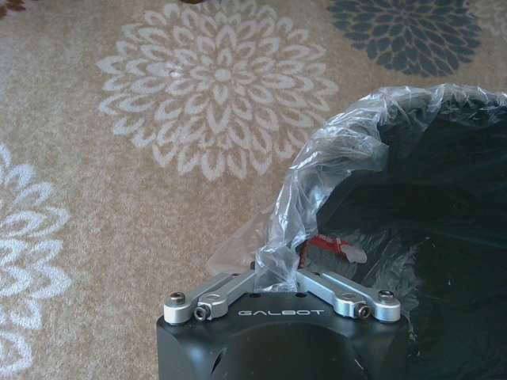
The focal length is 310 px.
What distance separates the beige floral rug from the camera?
The camera is separated from the beige floral rug by 53.5 cm.
